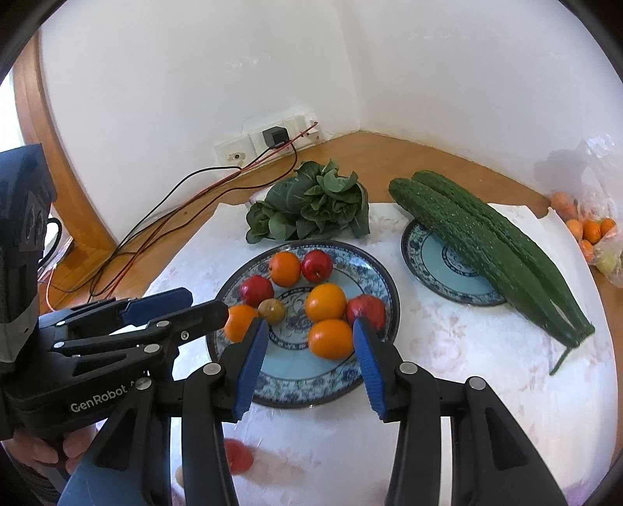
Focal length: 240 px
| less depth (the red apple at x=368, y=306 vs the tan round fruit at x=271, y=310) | the red apple |
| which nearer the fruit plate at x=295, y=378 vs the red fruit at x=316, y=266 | the fruit plate |
